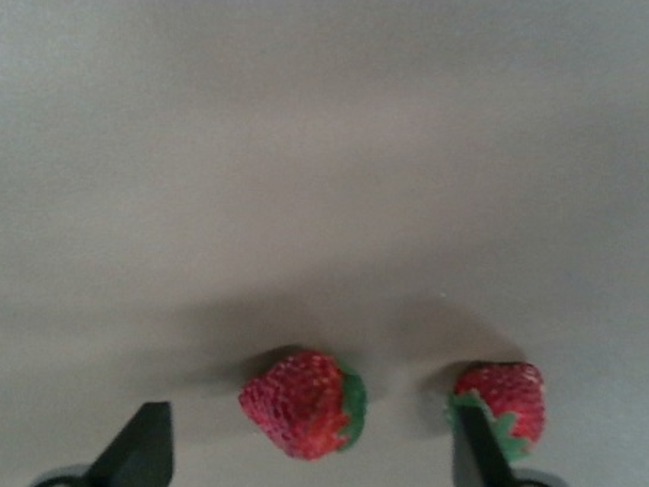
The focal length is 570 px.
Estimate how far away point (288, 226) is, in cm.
17.0
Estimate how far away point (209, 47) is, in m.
0.147
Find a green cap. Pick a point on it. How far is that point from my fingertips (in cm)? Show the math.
Where the fingertips would meet: pixel (318, 423), depth ≈ 16.4 cm
Green cap: pixel (355, 407), depth ≈ 17.1 cm
Forward = object depth − fingertip depth = 17.1 − 16.4 = 0.7 cm
Right of the fingertips ≈ 1.1 cm
Down from the fingertips ≈ -0.2 cm
Straight-line distance = √(forward² + right² + down²) = √(0.7² + 1.1² + (-0.2)²) = 1.3 cm
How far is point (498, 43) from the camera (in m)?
0.159
